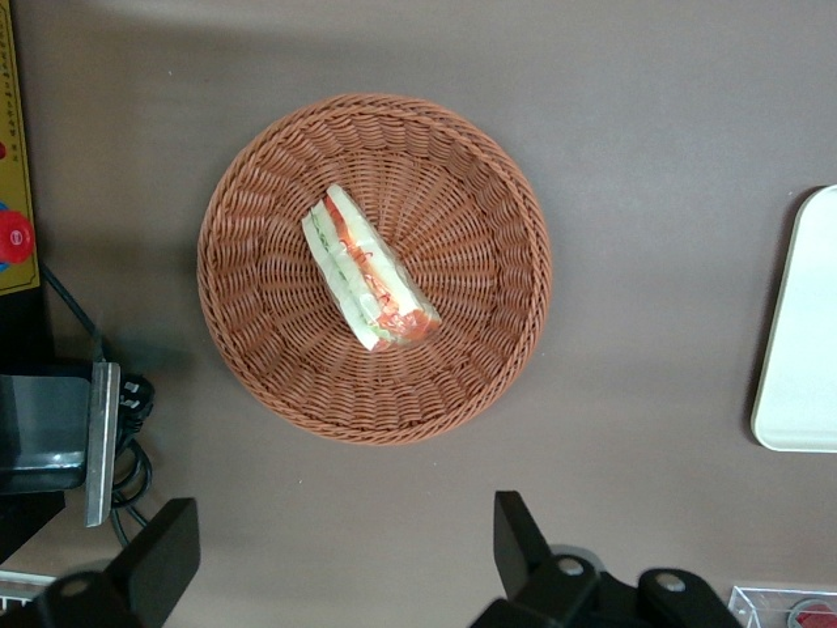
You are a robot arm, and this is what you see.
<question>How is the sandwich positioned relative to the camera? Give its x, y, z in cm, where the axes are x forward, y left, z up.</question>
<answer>37.3, 4.2, 3.4</answer>
